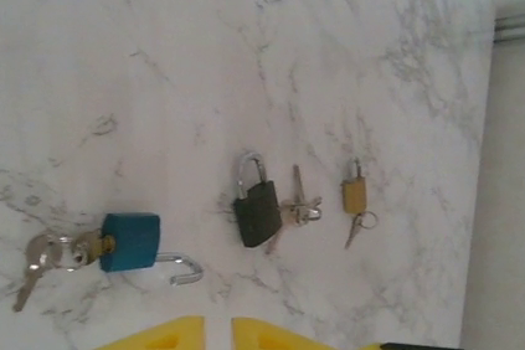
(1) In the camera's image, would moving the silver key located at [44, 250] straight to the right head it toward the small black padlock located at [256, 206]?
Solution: yes
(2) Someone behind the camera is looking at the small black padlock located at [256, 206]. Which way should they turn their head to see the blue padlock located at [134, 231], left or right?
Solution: left
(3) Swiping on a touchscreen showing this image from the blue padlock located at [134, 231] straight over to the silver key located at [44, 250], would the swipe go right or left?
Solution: left
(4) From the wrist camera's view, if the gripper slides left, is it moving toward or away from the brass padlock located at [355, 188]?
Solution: away from
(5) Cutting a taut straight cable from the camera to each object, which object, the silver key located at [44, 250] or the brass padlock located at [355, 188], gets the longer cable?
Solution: the brass padlock
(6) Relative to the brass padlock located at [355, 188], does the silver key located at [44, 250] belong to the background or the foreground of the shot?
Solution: the foreground
